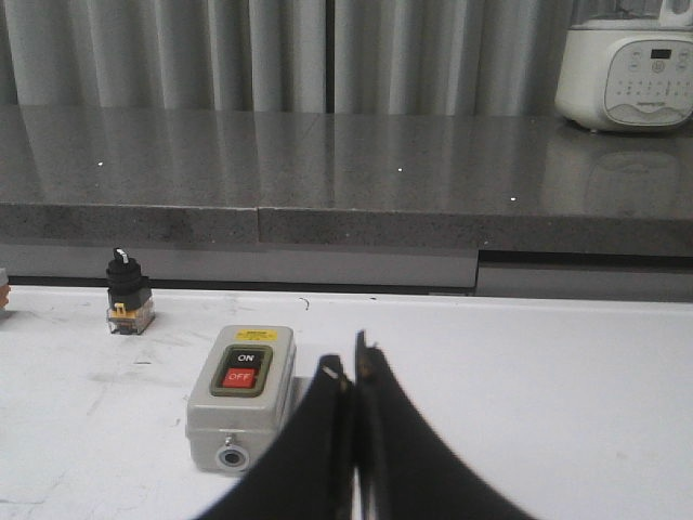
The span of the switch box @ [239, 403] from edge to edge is 7 cm.
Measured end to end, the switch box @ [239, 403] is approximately 10 cm.
